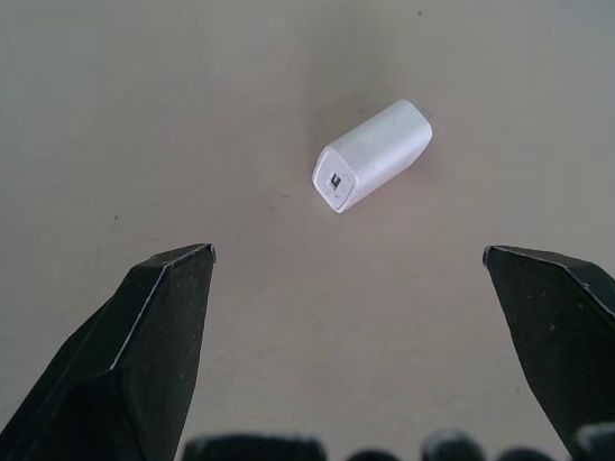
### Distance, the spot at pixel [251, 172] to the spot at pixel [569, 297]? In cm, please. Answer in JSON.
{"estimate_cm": 16.1}

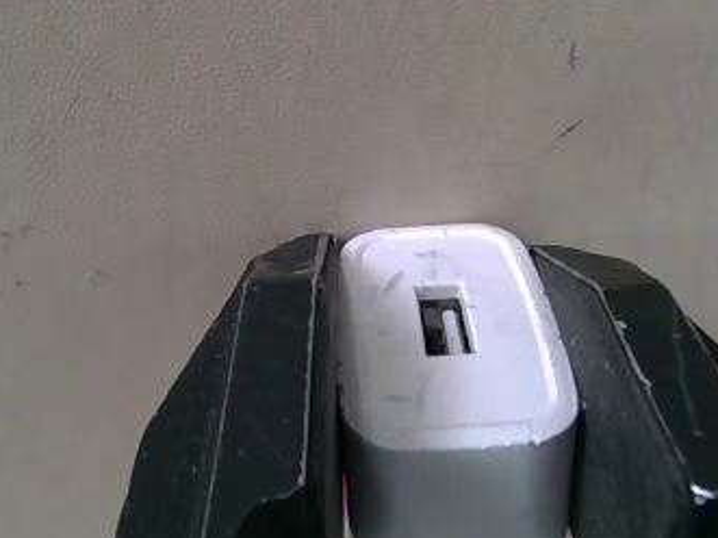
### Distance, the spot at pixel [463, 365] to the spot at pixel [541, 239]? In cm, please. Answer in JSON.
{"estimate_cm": 3.5}

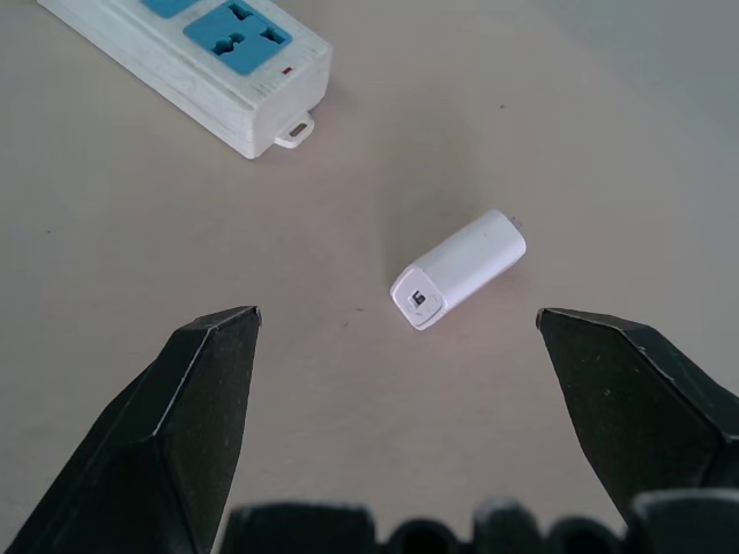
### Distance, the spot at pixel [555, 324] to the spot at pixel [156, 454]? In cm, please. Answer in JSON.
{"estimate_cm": 7.7}

